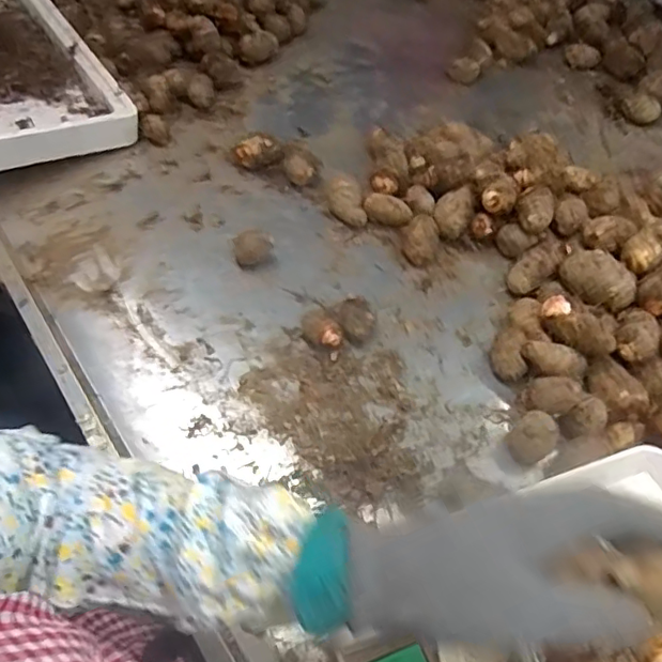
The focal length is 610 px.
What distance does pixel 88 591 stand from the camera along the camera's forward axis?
1.046 ft

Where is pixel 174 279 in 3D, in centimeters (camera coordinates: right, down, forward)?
(-18.4, -6.0, 71.2)

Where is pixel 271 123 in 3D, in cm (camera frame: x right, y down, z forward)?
(-8.9, -30.3, 90.8)

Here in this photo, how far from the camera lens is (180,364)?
0.65 meters

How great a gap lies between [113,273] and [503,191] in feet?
1.52

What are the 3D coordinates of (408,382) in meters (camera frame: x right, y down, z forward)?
(0.082, 0.055, 0.653)

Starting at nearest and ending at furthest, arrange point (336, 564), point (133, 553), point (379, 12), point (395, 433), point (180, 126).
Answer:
point (336, 564)
point (133, 553)
point (395, 433)
point (180, 126)
point (379, 12)

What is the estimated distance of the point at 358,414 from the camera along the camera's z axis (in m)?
0.62

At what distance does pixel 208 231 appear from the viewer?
0.77m

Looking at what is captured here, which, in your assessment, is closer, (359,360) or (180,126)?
(359,360)

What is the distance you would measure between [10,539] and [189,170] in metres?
0.64

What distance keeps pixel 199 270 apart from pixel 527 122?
1.840 feet

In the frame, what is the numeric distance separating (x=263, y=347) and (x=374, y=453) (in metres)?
0.18

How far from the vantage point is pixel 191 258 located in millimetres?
738

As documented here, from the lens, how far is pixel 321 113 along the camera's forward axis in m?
0.93

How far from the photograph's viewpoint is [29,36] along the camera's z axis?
3.149 ft

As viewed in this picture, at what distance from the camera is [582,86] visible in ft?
3.23

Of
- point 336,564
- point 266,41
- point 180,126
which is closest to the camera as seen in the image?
point 336,564

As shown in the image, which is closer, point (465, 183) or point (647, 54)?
point (465, 183)

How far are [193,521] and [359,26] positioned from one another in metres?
0.99

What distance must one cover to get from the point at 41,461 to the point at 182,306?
1.255 ft

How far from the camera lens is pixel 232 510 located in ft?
0.97

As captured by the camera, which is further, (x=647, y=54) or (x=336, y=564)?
(x=647, y=54)
